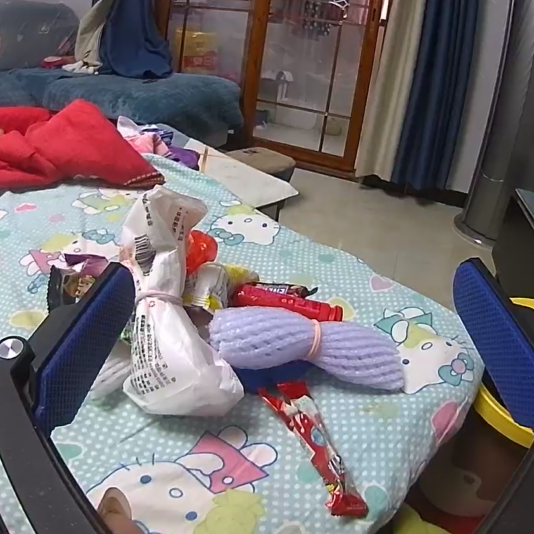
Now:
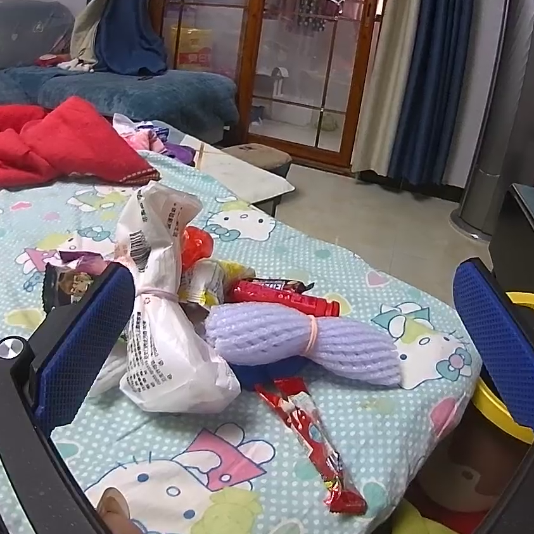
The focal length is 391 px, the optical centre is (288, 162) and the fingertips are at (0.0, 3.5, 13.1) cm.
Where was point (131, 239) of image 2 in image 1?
[136, 242]
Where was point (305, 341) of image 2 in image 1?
[308, 345]
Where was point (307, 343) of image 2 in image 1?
[310, 347]
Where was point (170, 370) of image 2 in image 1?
[174, 373]
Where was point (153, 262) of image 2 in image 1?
[158, 266]
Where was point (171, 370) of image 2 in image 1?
[176, 373]
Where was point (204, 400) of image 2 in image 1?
[208, 402]
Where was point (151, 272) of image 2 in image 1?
[155, 275]
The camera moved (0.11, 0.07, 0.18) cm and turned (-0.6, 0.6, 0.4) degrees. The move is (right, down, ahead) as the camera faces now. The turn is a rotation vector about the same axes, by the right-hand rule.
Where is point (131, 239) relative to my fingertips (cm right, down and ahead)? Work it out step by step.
Match in image 1: (136, 242)
Lens distortion: too large to triangulate
Depth by eye ≈ 25.8 cm
Right of the camera ≈ -11.1 cm
Down from the camera ≈ 5.4 cm
Offset = (right, down, depth) - fingertips = (-11.1, 5.4, 25.8) - (0.0, 3.5, 13.1) = (-11.1, 1.9, 12.7) cm
Would closing now pinch that exact spot? no
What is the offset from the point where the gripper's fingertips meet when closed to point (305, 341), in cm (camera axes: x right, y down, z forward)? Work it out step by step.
Match in image 1: (308, 345)
Lens distortion: too large to triangulate
Depth by eye ≈ 24.6 cm
Right of the camera ≈ 1.1 cm
Down from the camera ≈ 12.2 cm
Offset = (right, down, depth) - fingertips = (1.1, 12.2, 24.6) - (0.0, 3.5, 13.1) = (1.1, 8.7, 11.5) cm
Would closing now pinch that exact spot? no
